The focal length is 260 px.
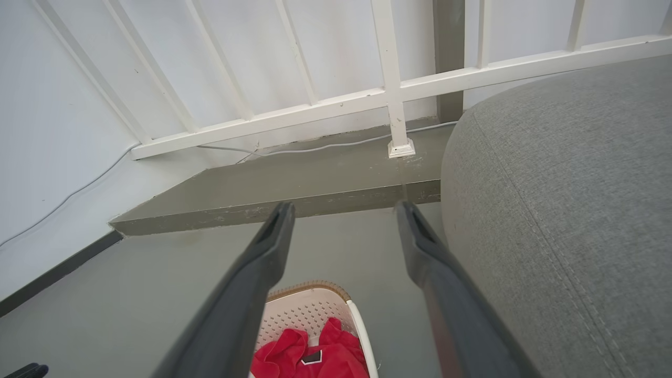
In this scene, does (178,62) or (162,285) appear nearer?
(162,285)

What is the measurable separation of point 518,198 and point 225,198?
759 millimetres

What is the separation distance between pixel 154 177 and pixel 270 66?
0.57 metres

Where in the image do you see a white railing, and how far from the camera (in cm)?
[399,89], 60.7 cm

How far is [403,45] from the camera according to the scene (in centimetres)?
77.0

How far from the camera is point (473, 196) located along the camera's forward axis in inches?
10.53

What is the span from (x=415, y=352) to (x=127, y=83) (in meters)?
1.01

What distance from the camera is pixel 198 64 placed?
0.86 m

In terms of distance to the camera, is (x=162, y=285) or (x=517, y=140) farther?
(x=162, y=285)

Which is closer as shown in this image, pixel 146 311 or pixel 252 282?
pixel 252 282

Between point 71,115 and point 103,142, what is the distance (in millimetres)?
103

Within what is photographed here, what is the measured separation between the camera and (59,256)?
2.692 feet

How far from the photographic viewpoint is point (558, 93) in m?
0.26

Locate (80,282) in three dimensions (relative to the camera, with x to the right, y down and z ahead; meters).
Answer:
(-0.823, 0.303, 0.791)

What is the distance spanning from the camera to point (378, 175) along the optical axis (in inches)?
26.28

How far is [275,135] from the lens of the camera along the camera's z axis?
3.230ft

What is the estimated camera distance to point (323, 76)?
852mm

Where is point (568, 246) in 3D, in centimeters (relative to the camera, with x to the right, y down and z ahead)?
(15.1, 3.8, 16.1)
